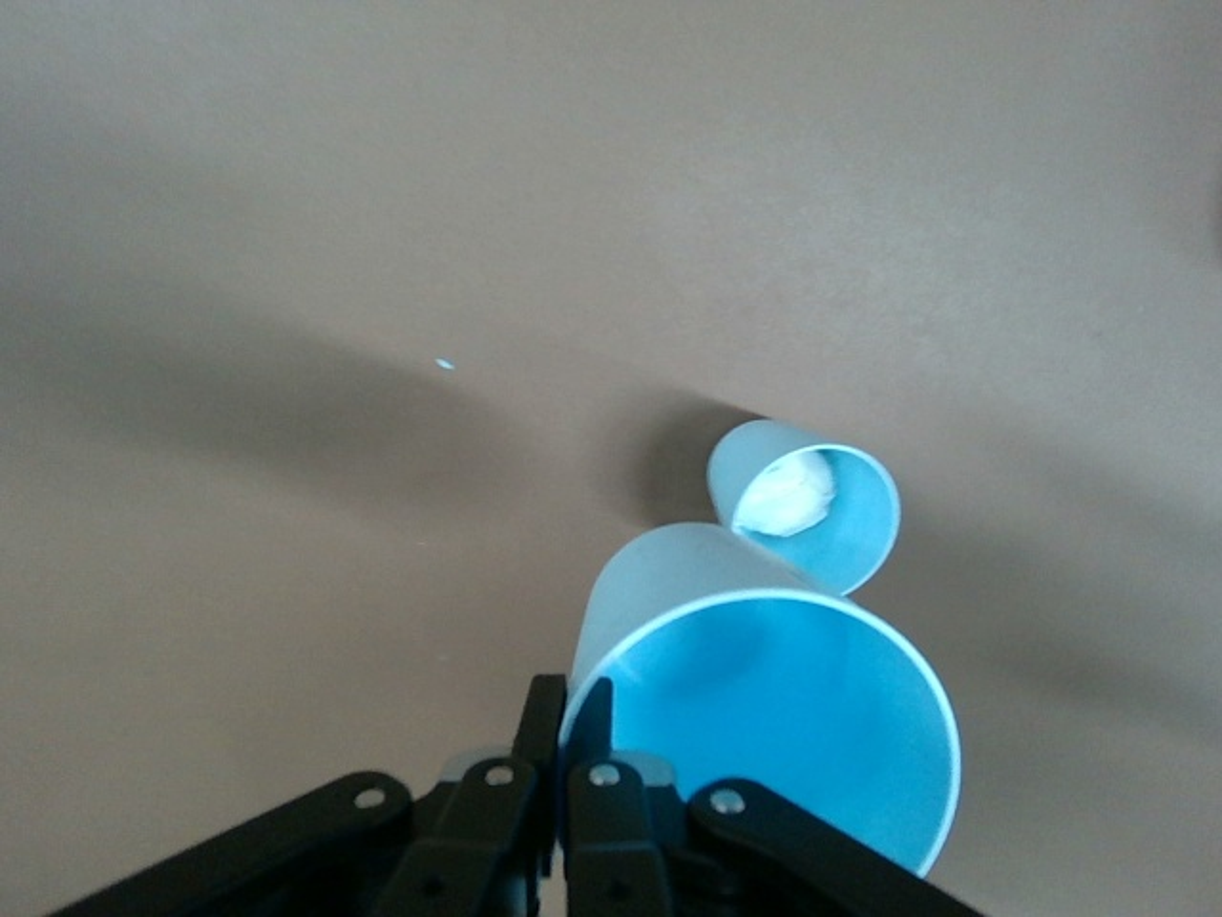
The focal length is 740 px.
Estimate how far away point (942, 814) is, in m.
0.14
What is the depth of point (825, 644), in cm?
18.5
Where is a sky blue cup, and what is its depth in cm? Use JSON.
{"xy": [842, 549], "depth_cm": 38.0}
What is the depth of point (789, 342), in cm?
38.1
